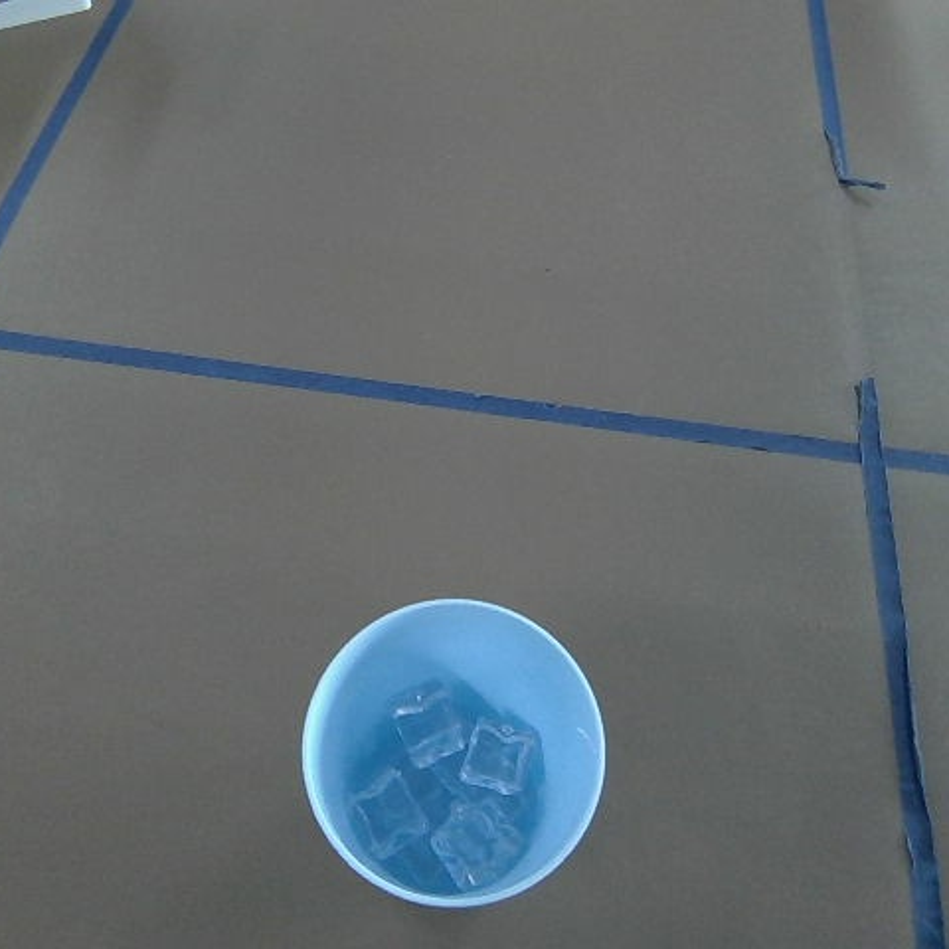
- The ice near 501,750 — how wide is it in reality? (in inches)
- 0.8 in
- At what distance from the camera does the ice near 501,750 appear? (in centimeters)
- 28.1 cm
